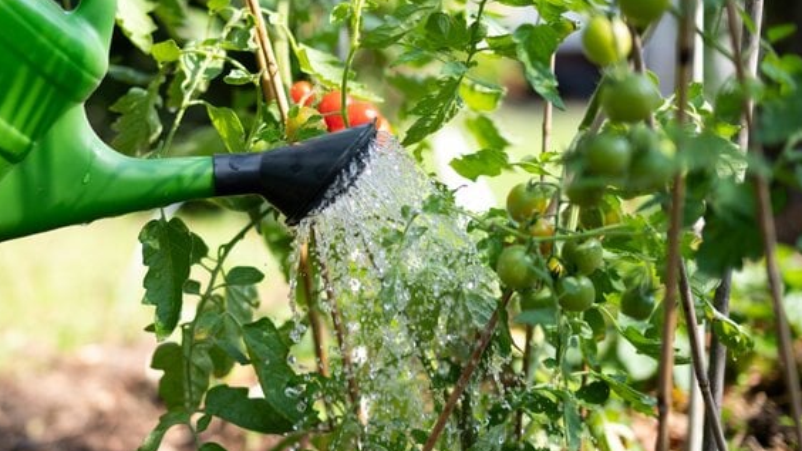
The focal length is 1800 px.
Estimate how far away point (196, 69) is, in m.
1.471
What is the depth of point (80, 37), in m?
1.287
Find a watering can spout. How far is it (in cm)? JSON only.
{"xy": [150, 185], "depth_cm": 132.5}
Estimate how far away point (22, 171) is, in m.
1.310
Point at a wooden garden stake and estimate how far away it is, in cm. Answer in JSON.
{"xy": [723, 300], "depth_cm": 146.1}
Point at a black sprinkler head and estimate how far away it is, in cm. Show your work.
Location: (295, 170)
Endpoints: (215, 191), (373, 147)
Size in pixels = sqrt((373 - 215)^2 + (191 - 147)^2) = 164 px
Real size ≈ 11.9 cm
Distance = focal length * real size / size in pixels = 1800 * 11.9 / 164 = 130.6 cm
